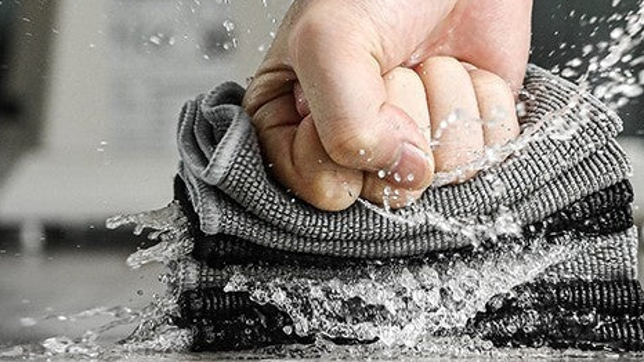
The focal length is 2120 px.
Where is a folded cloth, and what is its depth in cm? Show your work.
Location: (416, 253)
Endpoints: (167, 257), (636, 236)
Size in the image = sqrt((636 - 167)^2 + (257 - 236)^2) = 469 px
Physical size: about 15.5 cm
Distance = focal length * physical size / size in the image = 2120 * 15.5 / 469 = 70.1 cm
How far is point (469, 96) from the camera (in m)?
0.72
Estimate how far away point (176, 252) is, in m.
0.71
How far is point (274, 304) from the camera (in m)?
0.69
